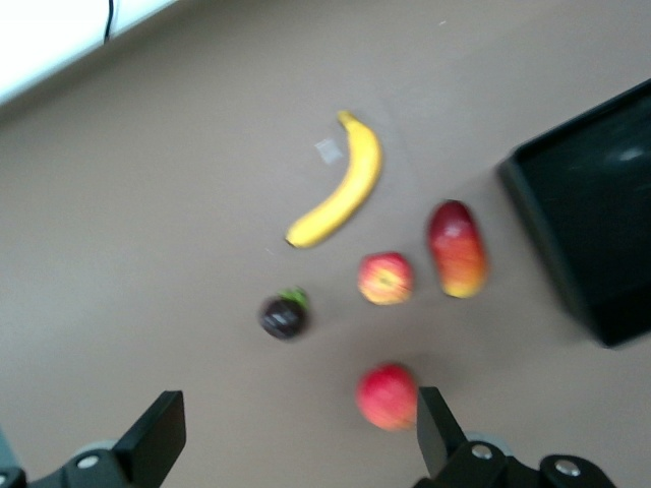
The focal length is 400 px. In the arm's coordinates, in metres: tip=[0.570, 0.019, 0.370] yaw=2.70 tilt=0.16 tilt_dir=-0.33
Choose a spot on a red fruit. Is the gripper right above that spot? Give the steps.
Red fruit: pixel (388, 390)
Where the gripper would land: (362, 270)
Offset right in the picture ≈ 0.031 m
Offset up in the picture ≈ -0.150 m
Picture right, in the arm's axes = (cos(yaw), sin(yaw)) = (cos(2.70), sin(2.70)) = (-0.904, 0.427)
Picture up, in the arm's axes = (-sin(yaw), cos(yaw)) = (-0.427, -0.904)
Move = offset right · picture right + offset up · picture up = 0.031 · (-0.904, 0.427) + (-0.150) · (-0.427, -0.904) = (0.036, 0.149) m
Goal = tip + move = (0.570, 0.019) + (0.036, 0.149) = (0.606, 0.168) m
Distance to move = √(0.036² + 0.149²) = 0.153 m
Lined up (within 0.02 m)? 0.153 ≥ 0.02, so no
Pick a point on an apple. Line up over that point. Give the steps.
Apple: pixel (385, 279)
Where the gripper would land: (362, 270)
Offset right in the picture ≈ 0.028 m
Offset up in the picture ≈ -0.009 m
Picture right, in the arm's axes = (cos(yaw), sin(yaw)) = (cos(2.70), sin(2.70)) = (-0.904, 0.427)
Picture up, in the arm's axes = (-sin(yaw), cos(yaw)) = (-0.427, -0.904)
Move = offset right · picture right + offset up · picture up = 0.028 · (-0.904, 0.427) + (-0.009) · (-0.427, -0.904) = (-0.021, 0.020) m
Goal = tip + move = (0.570, 0.019) + (-0.021, 0.020) = (0.549, 0.039) m
Distance to move = √((-0.021)² + 0.020²) = 0.029 m
Lined up before moving (within 0.02 m)? 0.029 ≥ 0.02, so no
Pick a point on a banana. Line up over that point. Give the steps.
Banana: pixel (321, 221)
Where the gripper would land: (362, 270)
Offset right in the picture ≈ -0.054 m
Offset up in the picture ≈ 0.061 m
Picture right, in the arm's axes = (cos(yaw), sin(yaw)) = (cos(2.70), sin(2.70)) = (-0.904, 0.427)
Picture up, in the arm's axes = (-sin(yaw), cos(yaw)) = (-0.427, -0.904)
Move = offset right · picture right + offset up · picture up = -0.054 · (-0.904, 0.427) + 0.061 · (-0.427, -0.904) = (0.023, -0.078) m
Goal = tip + move = (0.570, 0.019) + (0.023, -0.078) = (0.593, -0.059) m
Distance to move = √(0.023² + (-0.078)²) = 0.081 m
Lined up before moving (within 0.02 m)? 0.081 ≥ 0.02, so no
